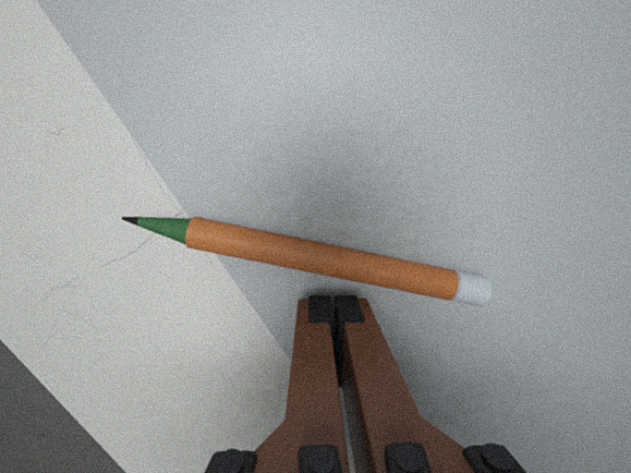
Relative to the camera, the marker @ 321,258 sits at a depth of 10.4 centimeters.
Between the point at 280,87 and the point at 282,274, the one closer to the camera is the point at 280,87.
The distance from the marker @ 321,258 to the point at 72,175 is 8.9 centimeters.
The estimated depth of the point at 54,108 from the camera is 9.9 centimeters.
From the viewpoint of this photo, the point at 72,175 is 10.6 centimeters away.
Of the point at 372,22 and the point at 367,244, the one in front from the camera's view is the point at 372,22.
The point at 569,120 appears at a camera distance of 10.1 centimeters.
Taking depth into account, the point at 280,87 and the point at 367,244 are 6.0 centimeters apart.
